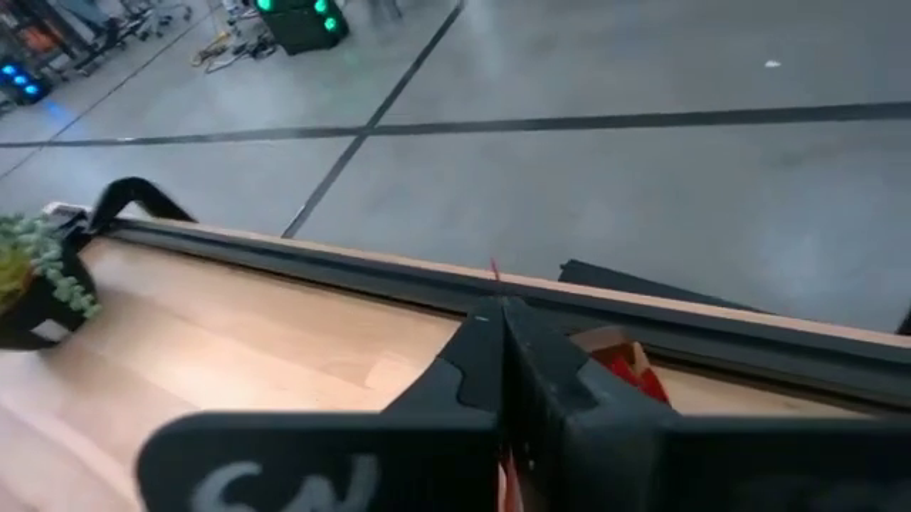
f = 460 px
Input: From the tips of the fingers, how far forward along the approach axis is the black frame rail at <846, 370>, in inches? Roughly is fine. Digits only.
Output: 2
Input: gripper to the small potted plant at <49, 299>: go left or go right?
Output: left
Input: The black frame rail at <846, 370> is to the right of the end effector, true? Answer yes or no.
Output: yes
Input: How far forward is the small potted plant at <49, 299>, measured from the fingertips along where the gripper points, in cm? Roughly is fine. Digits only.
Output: 24
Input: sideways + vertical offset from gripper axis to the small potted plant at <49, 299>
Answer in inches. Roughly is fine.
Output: 13 left / 4 down
